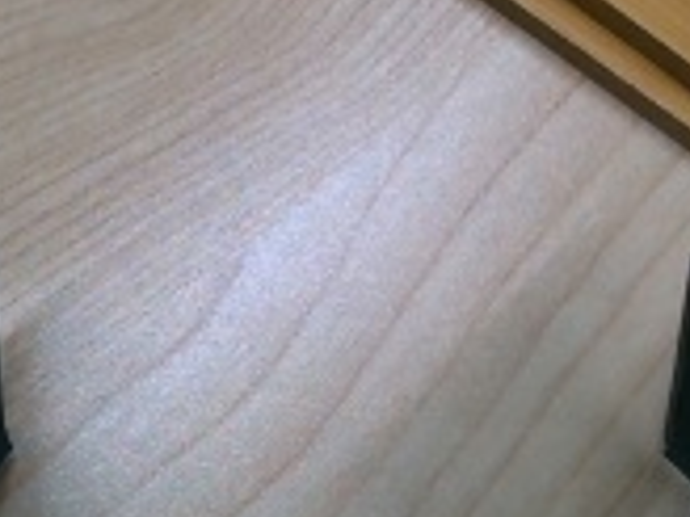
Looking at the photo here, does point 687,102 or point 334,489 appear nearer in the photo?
point 334,489

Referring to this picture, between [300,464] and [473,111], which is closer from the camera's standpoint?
[300,464]

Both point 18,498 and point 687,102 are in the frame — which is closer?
point 18,498

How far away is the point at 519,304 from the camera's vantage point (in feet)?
0.377

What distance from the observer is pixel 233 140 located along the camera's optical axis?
119 mm

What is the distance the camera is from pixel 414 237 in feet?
0.382

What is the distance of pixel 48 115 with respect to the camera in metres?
0.116

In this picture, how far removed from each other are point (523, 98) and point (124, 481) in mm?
73

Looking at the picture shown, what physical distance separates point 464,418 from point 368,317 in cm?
1.6

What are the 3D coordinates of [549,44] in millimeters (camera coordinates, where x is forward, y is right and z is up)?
(130, 28, 30)

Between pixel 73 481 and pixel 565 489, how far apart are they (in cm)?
5.5

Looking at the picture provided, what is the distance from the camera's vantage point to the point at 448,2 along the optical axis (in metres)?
0.132

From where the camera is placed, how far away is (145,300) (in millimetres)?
108

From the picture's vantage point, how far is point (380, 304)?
0.112m

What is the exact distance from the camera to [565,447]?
108mm

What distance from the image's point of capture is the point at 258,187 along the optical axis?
0.116 m

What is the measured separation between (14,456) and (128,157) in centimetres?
4.0

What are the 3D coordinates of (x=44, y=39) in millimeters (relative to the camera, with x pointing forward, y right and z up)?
(121, -41, 30)

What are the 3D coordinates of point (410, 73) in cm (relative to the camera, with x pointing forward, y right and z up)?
(12.6, 0.9, 2.5)
